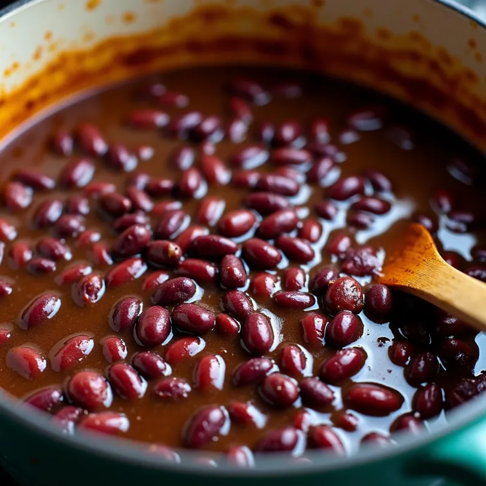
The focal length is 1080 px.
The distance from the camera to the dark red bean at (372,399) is 31.2 centimetres.
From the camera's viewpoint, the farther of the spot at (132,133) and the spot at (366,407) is the spot at (132,133).
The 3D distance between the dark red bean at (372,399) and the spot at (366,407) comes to 0.3 centimetres.
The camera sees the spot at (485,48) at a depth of 37.3 centimetres.
